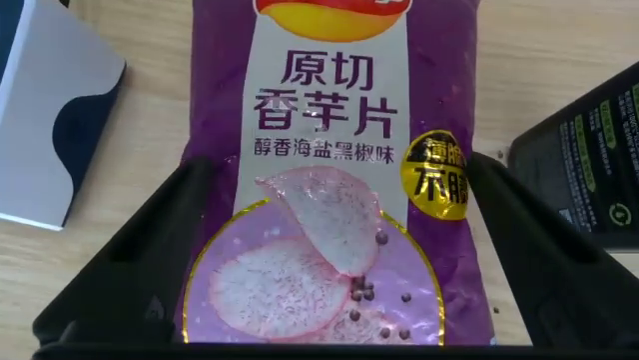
(1) I'd like the distance from the camera to the spot at pixel (605, 152). (in meters) A rough figure will do.
Solution: 0.14 meters.
(2) What's the depth of the spot at pixel (589, 146) in this frame, in meters? A rough figure will do.
Solution: 0.15 meters.
(3) what is distance between the spot at pixel (155, 16) and the scanner seen at (50, 110)
(in meters) A rough figure will do.
Solution: 0.12 meters.
(4) Give the depth of the scanner seen at (50, 110) relative to the camera. (in meters) A rough figure will do.
Solution: 0.17 meters.
